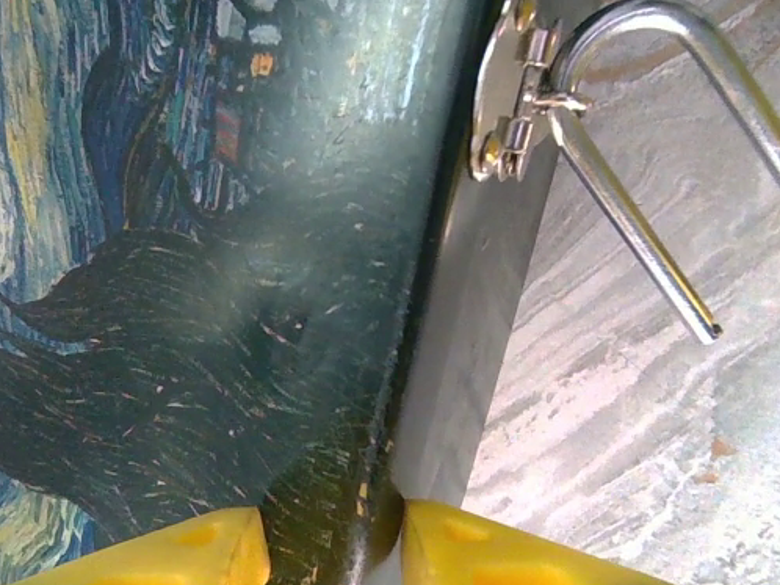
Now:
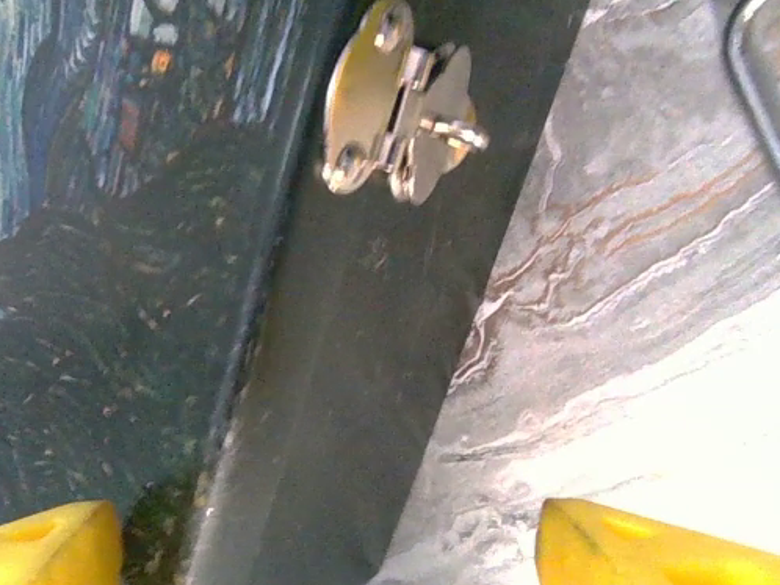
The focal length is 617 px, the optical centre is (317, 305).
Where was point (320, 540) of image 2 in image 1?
hidden
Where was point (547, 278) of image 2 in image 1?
hidden
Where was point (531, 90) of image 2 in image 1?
hidden
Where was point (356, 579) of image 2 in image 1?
hidden
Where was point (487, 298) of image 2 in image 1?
hidden
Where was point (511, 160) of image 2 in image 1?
hidden
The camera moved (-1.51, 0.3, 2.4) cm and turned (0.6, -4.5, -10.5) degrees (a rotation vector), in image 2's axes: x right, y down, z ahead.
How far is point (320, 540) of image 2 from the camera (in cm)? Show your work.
Same point in image 1: hidden, so can't triangulate
Estimated depth ~ 12.0 cm
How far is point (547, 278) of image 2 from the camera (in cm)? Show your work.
Same point in image 1: hidden, so can't triangulate
Estimated depth ~ 13.7 cm
